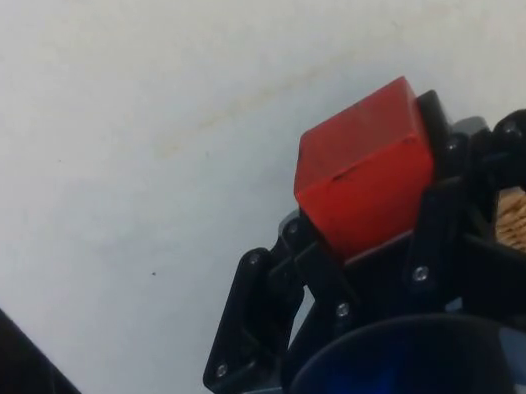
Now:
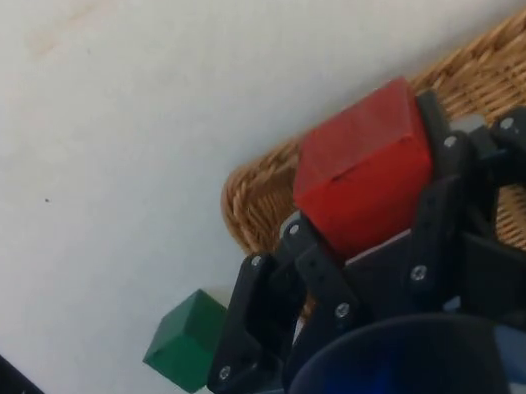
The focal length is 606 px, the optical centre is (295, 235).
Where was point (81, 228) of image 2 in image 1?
[180, 298]
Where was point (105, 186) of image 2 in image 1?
[206, 264]
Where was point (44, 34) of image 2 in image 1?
[170, 140]
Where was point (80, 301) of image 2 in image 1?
[171, 361]
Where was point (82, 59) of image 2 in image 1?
[200, 161]
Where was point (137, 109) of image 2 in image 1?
[243, 203]
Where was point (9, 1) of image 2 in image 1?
[142, 112]
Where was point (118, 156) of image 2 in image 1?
[221, 240]
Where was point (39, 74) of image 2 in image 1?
[161, 171]
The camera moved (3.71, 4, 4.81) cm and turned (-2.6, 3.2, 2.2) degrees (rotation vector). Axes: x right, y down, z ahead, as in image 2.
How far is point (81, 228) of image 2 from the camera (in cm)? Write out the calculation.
In image 1: (180, 298)
Lens distortion: small
With the camera's turn undone = (180, 298) rotated by (2.6, -3.2, -2.2) degrees = (147, 276)
Parallax in x = 147 - 81 = 66 px
Pixels from centre = 147 - 295 = -148 px
Depth = (focal length * move right - pixels from centre * move ahead) / parallax = (606 * 3.71 - (-148) * 4.81) / 66 = (2248.26 - (-711.88)) / 66 = 2960.14 / 66 = 44.9 cm
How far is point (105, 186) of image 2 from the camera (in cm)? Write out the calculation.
In image 1: (206, 264)
Lens distortion: small
With the camera's turn undone = (206, 264) rotated by (2.6, -3.2, -2.2) degrees = (172, 241)
Parallax in x = 172 - 105 = 67 px
Pixels from centre = 172 - 295 = -123 px
Depth = (focal length * move right - pixels from centre * move ahead) / parallax = (606 * 3.71 - (-123) * 4.81) / 67 = (2248.26 - (-591.63)) / 67 = 2839.89 / 67 = 42.4 cm
